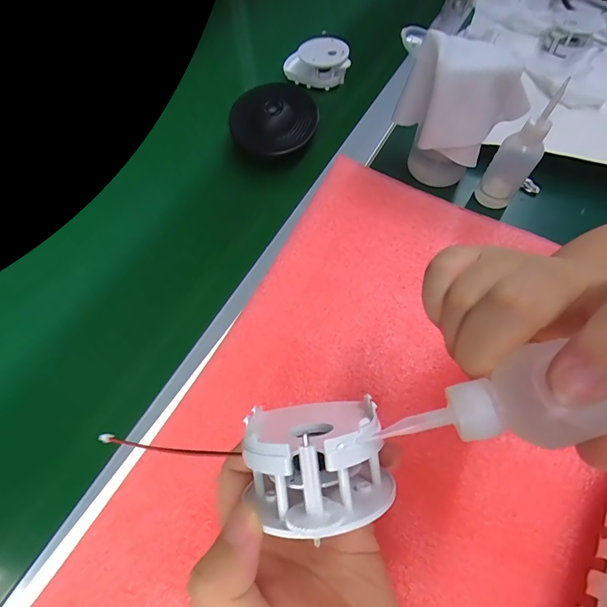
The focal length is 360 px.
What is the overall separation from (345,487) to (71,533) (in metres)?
0.192

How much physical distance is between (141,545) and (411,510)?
0.167m

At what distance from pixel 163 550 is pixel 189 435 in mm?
65

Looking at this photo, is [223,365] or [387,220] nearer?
[223,365]

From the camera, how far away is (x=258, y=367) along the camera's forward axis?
0.276 m

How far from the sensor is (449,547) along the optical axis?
8.70 inches

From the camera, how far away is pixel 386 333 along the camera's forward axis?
290 millimetres

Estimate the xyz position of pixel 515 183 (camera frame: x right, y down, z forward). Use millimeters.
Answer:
(220, -125, 375)

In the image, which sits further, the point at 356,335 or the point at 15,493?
the point at 15,493

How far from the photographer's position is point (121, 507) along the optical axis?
0.226 m

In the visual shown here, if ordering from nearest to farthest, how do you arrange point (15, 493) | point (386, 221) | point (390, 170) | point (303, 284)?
point (303, 284), point (386, 221), point (390, 170), point (15, 493)

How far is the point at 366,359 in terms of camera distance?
28.0 centimetres

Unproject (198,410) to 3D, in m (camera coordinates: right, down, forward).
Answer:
(-0.075, 0.077, 0.258)

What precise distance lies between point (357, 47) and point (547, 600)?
108.9 cm

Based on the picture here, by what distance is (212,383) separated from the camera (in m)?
0.268

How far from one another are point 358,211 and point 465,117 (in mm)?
120

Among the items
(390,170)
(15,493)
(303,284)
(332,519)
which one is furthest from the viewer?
(15,493)

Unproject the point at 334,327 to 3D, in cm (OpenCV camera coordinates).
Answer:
(2.5, 1.9, 29.3)

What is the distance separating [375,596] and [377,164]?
1.245 ft

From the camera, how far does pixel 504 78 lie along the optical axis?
0.288 metres

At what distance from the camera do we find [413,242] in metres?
0.333

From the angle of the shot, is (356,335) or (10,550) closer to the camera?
(356,335)

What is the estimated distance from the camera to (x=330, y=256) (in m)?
0.323
